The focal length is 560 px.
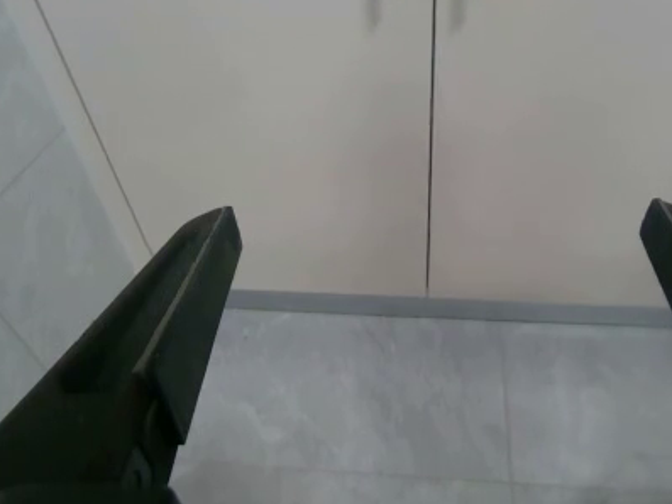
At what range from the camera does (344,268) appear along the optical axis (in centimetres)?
80.5

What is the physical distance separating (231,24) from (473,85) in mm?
251

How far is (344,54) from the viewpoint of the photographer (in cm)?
56.0

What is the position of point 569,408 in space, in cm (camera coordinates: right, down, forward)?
(35.7, 24.1, 80.8)

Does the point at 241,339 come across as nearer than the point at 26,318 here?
No

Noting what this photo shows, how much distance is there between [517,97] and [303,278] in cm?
41.2

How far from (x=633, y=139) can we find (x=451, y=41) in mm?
240

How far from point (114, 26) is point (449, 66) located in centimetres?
33.9

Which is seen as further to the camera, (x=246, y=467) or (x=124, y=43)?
(x=246, y=467)

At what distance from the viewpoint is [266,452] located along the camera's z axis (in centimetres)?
83.1

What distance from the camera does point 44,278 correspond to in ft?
2.117

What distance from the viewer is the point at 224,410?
88.4cm

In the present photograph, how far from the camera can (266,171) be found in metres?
0.687

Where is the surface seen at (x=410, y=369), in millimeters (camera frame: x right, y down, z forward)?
(121, 192, 891)

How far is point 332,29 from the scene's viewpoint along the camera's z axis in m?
0.542

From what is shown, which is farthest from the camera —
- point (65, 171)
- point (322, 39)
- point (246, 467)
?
point (246, 467)

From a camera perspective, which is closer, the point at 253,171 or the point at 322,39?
the point at 322,39

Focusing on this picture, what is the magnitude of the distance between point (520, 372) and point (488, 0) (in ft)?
1.914

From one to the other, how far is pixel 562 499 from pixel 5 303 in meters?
0.716

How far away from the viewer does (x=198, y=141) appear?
0.666m

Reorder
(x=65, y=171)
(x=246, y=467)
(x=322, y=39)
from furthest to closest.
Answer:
(x=246, y=467) > (x=65, y=171) > (x=322, y=39)

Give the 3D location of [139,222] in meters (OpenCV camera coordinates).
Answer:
(-0.266, -0.041, 0.782)

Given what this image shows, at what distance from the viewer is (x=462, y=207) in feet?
2.257
